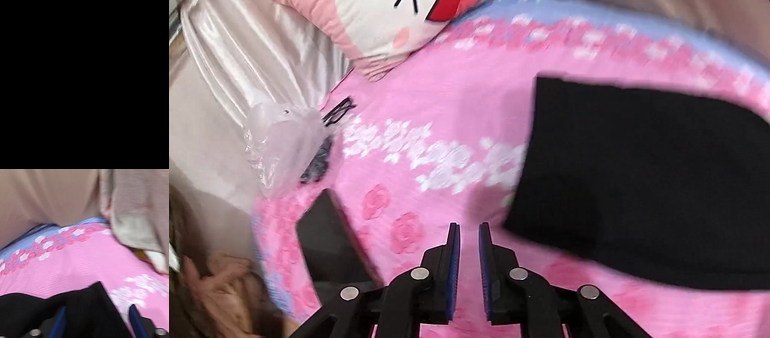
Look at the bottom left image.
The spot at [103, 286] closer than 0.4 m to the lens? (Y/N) Y
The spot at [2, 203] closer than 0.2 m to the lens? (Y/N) N
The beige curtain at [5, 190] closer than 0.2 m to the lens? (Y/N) N
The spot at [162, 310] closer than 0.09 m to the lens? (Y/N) N
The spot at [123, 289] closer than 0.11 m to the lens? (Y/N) N
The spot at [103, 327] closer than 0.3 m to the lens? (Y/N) Y
